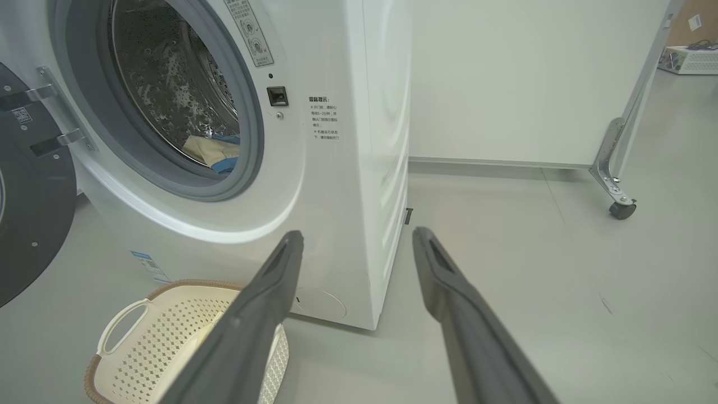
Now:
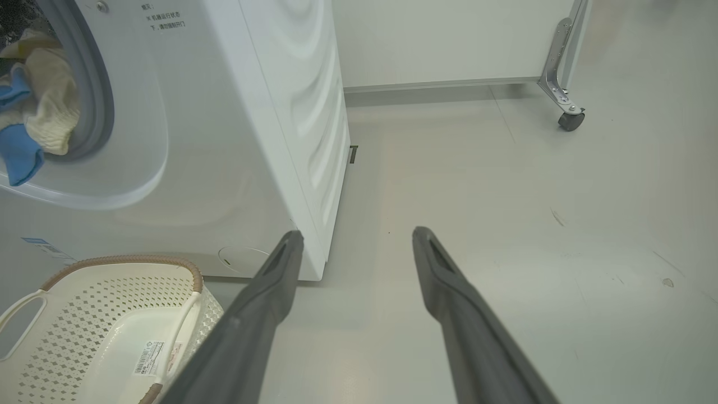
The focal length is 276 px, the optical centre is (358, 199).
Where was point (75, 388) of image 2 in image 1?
[149, 390]
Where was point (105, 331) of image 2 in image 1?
[181, 343]
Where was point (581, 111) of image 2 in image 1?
[632, 202]
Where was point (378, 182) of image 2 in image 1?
hidden
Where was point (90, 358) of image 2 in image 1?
[165, 365]
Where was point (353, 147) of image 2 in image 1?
[409, 209]
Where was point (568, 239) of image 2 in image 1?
[616, 329]
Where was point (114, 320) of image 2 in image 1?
[189, 334]
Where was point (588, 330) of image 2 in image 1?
out of view
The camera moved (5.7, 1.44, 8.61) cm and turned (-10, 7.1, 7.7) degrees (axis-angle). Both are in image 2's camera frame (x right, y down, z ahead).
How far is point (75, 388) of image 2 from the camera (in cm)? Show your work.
In image 1: (149, 390)
Lens distortion: too large to triangulate
Depth ≈ 41.2 cm
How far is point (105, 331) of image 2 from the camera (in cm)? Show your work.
In image 1: (181, 343)
Lens distortion: too large to triangulate
Depth ≈ 47.2 cm
